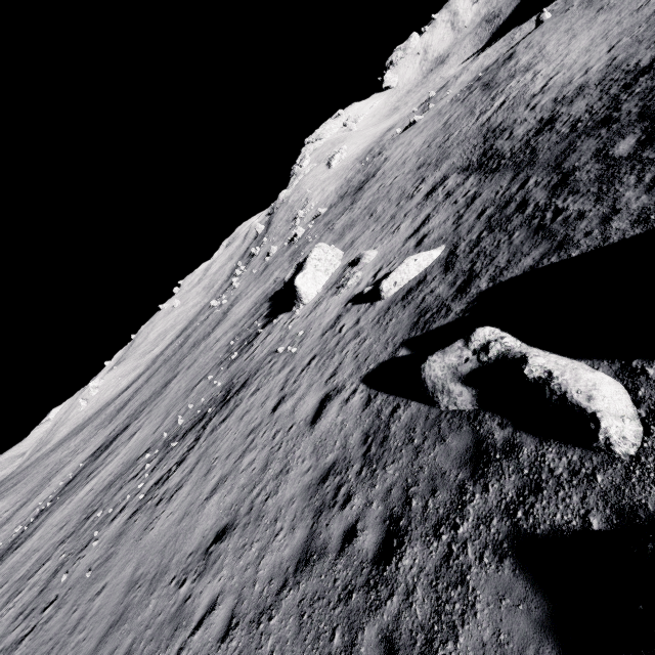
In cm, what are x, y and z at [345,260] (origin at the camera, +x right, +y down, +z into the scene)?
(132, -493, 2406)

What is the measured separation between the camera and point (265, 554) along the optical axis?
7617 mm

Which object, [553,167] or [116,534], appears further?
[116,534]

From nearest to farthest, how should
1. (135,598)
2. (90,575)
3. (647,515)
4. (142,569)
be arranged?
(647,515) → (135,598) → (142,569) → (90,575)

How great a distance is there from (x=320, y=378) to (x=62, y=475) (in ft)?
140

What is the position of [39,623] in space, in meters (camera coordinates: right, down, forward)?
(-11.54, 11.87, 13.12)

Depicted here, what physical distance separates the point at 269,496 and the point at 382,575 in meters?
4.63

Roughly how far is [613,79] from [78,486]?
143 feet

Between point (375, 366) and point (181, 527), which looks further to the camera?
point (181, 527)

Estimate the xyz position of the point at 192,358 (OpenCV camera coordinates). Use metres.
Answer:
(-15.96, 3.70, 38.84)

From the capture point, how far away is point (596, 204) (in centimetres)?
838

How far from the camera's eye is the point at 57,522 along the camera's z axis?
23.2 meters

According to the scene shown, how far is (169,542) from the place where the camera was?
11047mm

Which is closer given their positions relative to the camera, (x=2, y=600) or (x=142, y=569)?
(x=142, y=569)

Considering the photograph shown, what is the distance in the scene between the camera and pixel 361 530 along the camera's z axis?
6250 mm

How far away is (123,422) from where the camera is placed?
38156 millimetres

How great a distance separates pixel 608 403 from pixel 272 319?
22.9 m

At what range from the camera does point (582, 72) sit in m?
17.9

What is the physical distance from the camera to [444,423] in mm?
6684

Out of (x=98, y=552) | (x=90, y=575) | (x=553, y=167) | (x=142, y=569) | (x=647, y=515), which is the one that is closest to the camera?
(x=647, y=515)

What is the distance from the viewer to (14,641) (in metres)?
13.4

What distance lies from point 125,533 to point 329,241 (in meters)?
30.3

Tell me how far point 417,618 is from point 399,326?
791cm
